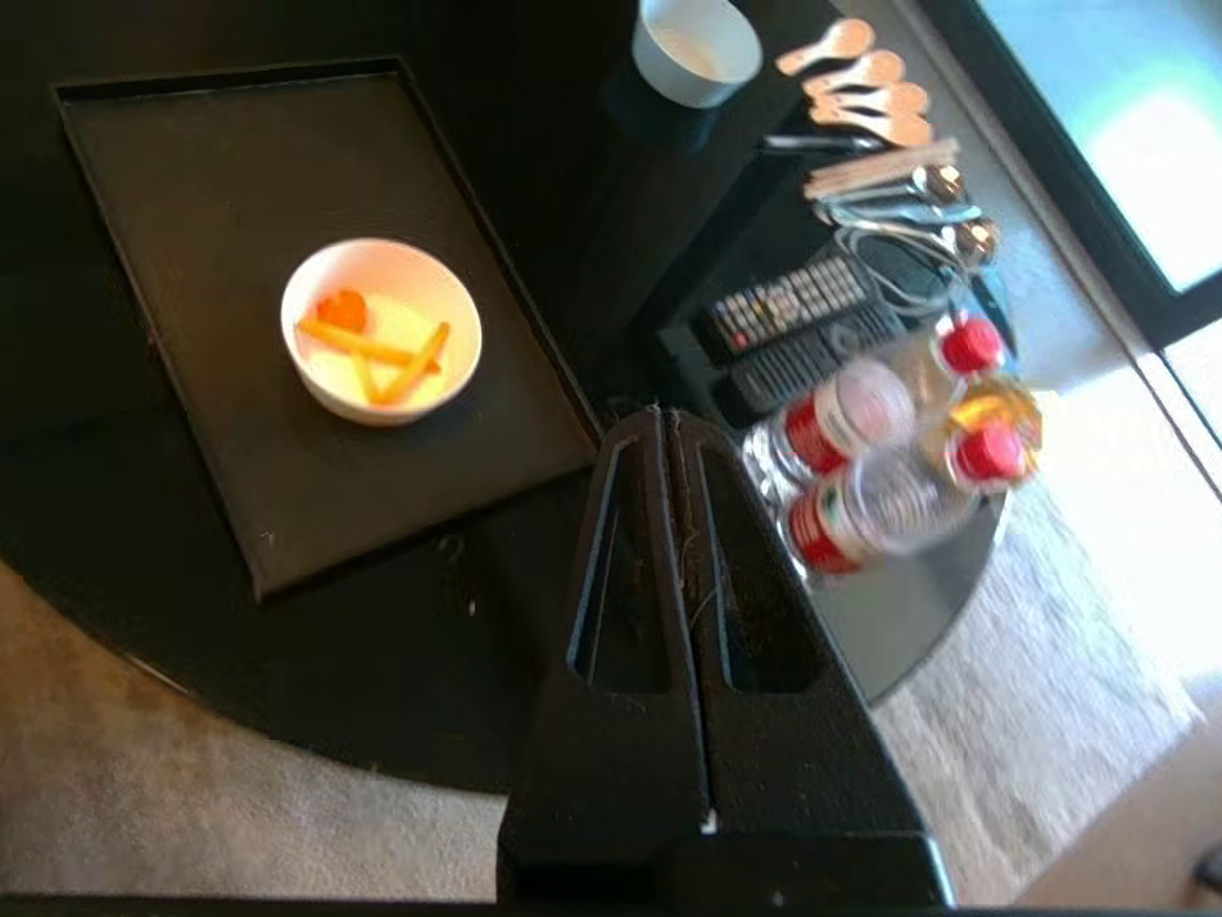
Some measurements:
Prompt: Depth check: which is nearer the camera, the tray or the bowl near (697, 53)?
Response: tray

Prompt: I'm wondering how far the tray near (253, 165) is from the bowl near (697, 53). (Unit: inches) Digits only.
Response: 17.6

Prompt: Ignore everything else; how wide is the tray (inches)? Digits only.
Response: 9.7

